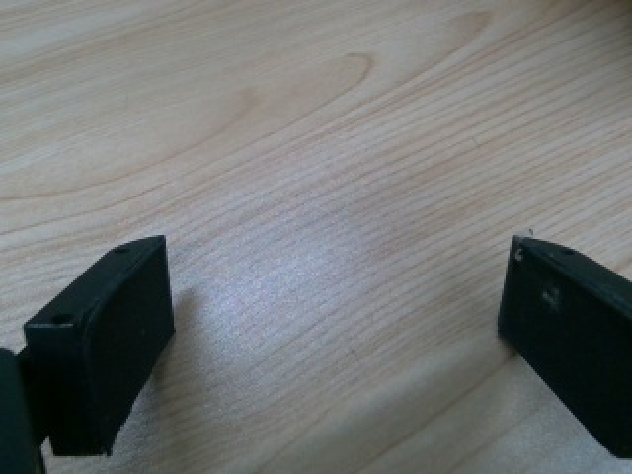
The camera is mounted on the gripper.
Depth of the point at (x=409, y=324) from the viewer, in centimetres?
Roughly 10.2 centimetres.

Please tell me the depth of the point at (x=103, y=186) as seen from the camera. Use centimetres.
Roughly 11.8 centimetres.

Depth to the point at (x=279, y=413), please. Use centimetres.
Roughly 9.2 centimetres.

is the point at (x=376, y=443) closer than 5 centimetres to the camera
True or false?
False.

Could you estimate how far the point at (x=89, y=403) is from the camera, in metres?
Roughly 0.061 metres.

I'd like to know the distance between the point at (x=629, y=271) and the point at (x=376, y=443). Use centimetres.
Roughly 7.7 centimetres.

